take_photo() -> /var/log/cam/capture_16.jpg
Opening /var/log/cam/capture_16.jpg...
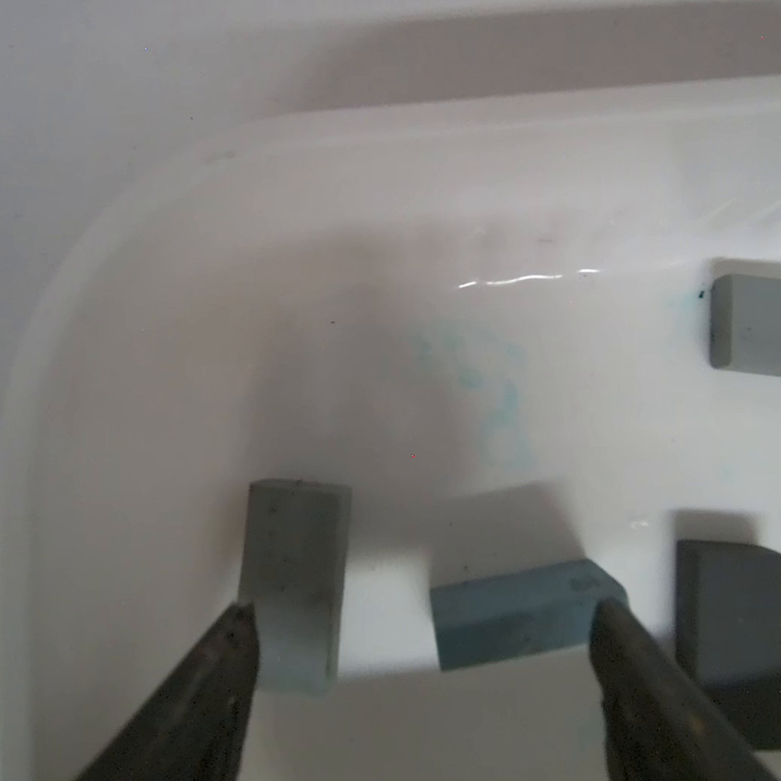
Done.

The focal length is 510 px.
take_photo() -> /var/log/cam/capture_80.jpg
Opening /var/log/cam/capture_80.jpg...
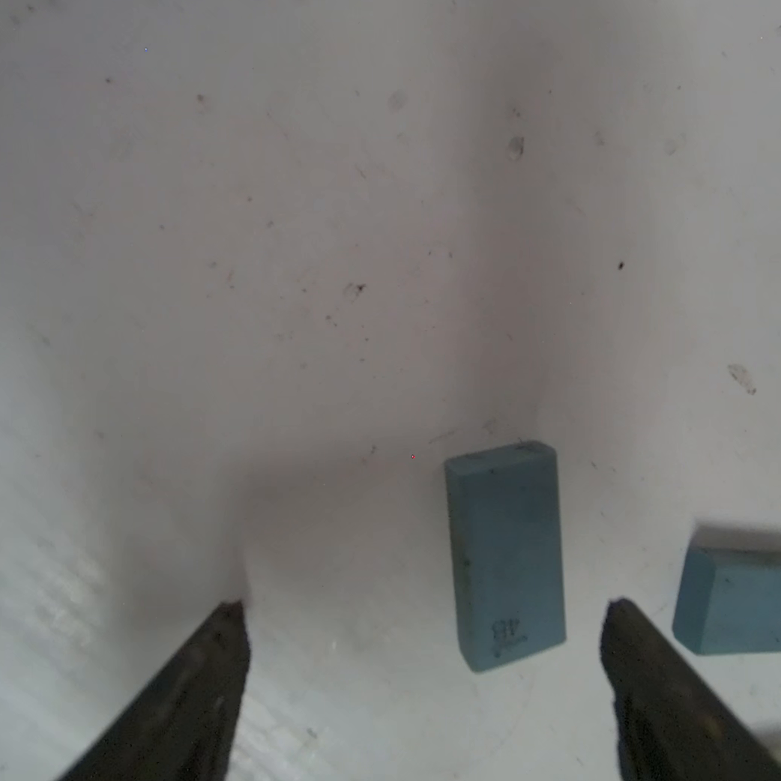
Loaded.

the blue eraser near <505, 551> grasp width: 0.026 m
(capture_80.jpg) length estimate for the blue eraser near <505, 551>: 0.046 m
